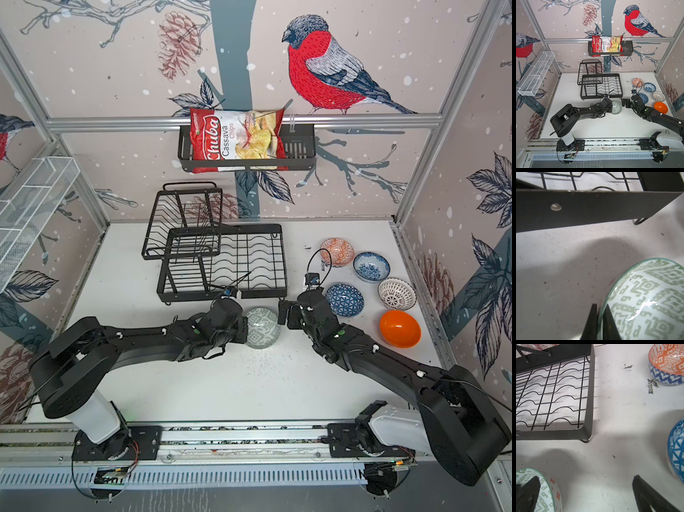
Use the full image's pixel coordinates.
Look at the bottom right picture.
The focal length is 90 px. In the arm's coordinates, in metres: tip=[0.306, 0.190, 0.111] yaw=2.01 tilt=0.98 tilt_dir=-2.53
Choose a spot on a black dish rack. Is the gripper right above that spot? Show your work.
Black dish rack: at (589, 394)
Where the gripper would land: (598, 480)
Offset right in the image ~ 0.000 m
Offset up in the image ~ 0.145 m
Image right, in the arm's axes = (cos(yaw), sin(yaw)) = (cos(2.01), sin(2.01)) = (-0.425, 0.905)
Image up, in the arm's axes = (-sin(yaw), cos(yaw)) = (-0.905, -0.425)
Move = offset right * image right + offset up * image up = 0.000 * (-0.425, 0.905) + 0.145 * (-0.905, -0.425) = (-0.131, -0.062) m
Target = tip + move = (0.306, 0.190) + (-0.131, -0.062) = (0.175, 0.128) m
Distance to move = sqrt((-0.131)**2 + (-0.062)**2) = 0.145 m
Lined up (within 0.02 m)? 0.145 >= 0.02, so no
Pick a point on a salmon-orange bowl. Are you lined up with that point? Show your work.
Salmon-orange bowl: at (679, 358)
Where the gripper would land: (598, 480)
Offset right in the image ~ 0.214 m
Offset up in the image ~ 0.237 m
Image right, in the arm's axes = (cos(yaw), sin(yaw)) = (cos(2.01), sin(2.01)) = (-0.425, 0.905)
Image up, in the arm's axes = (-sin(yaw), cos(yaw)) = (-0.905, -0.425)
Move = offset right * image right + offset up * image up = 0.214 * (-0.425, 0.905) + 0.237 * (-0.905, -0.425) = (-0.305, 0.093) m
Target = tip + move = (0.306, 0.190) + (-0.305, 0.093) = (0.001, 0.283) m
Distance to move = sqrt((-0.305)**2 + 0.093**2) = 0.319 m
Lined up (within 0.02 m)? 0.319 >= 0.02, so no
